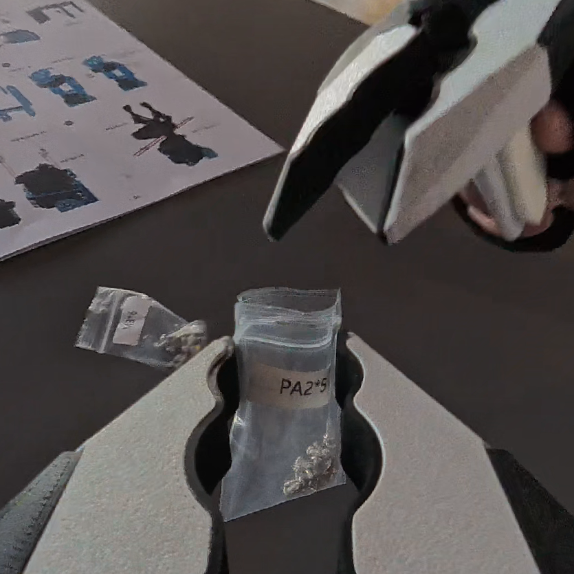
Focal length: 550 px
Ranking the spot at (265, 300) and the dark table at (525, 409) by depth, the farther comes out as the dark table at (525, 409).
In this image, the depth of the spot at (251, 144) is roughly fifteen inches.
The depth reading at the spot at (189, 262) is twelve inches.
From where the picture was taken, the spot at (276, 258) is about twelve inches away.
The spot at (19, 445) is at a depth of eight inches.
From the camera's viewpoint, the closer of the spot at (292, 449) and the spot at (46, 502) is the spot at (46, 502).
